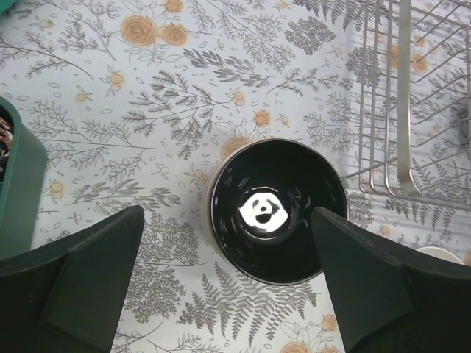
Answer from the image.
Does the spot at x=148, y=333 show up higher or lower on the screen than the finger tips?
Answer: lower
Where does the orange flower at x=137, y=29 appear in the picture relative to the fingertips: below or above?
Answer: above
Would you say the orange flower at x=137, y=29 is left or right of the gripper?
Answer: left
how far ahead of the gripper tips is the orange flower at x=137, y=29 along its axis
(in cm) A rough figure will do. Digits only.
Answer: 26
